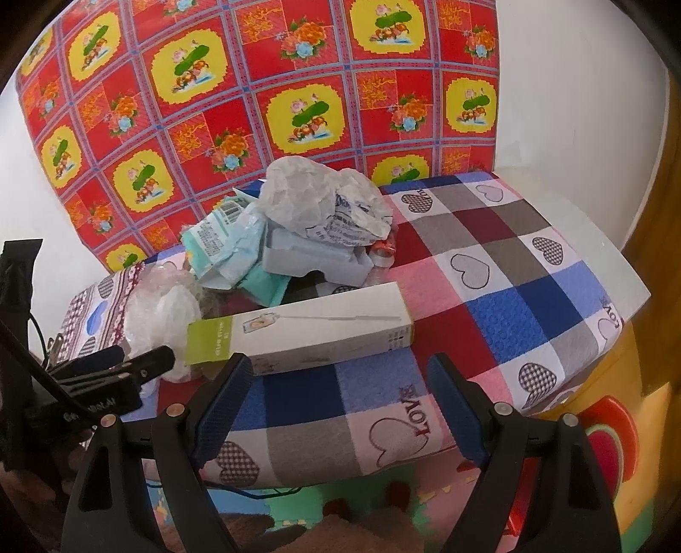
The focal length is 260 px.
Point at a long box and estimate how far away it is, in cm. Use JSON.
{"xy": [298, 336], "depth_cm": 22.6}
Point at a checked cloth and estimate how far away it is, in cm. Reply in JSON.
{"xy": [502, 306], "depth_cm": 24.8}
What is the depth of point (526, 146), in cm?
41.6
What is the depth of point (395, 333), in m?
0.22
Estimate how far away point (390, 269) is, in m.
0.31
